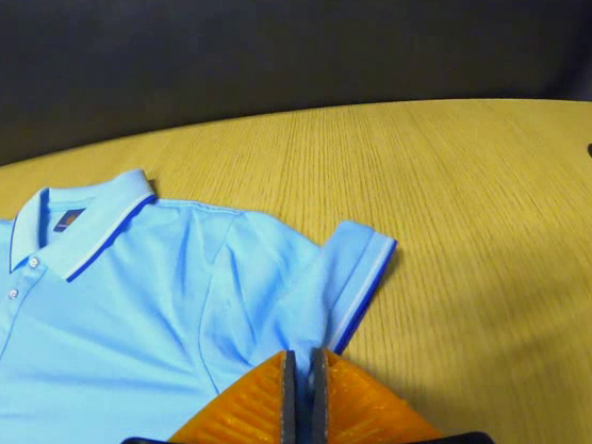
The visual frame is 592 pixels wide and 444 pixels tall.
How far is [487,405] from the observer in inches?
4.58

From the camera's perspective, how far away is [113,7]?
25.0cm

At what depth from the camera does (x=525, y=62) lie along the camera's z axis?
287 mm

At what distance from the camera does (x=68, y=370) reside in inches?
6.16

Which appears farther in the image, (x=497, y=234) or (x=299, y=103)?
(x=299, y=103)

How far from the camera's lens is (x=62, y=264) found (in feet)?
0.733

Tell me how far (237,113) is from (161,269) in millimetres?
237

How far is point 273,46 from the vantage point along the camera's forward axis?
30.0cm

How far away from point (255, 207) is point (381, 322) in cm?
13.2

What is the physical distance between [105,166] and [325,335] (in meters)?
0.329

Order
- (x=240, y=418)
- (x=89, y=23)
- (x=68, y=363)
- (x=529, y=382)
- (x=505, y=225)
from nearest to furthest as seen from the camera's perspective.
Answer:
(x=240, y=418), (x=529, y=382), (x=68, y=363), (x=505, y=225), (x=89, y=23)

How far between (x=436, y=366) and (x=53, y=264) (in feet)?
0.917

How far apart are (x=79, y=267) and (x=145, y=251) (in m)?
0.060

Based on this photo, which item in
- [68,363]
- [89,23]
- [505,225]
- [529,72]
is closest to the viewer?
[68,363]

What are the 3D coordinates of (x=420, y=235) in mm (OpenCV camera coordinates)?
(77, 10, 202)

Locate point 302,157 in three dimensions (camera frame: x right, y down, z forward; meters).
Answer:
(0.006, -0.063, 0.288)

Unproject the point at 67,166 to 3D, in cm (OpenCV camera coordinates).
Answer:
(-30.3, -7.9, 37.0)

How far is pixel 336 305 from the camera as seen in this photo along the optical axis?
164 millimetres

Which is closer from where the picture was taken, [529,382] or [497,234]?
[529,382]

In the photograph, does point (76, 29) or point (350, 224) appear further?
point (76, 29)

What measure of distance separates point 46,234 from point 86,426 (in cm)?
21.6

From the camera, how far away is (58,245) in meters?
0.239

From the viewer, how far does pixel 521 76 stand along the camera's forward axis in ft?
0.994
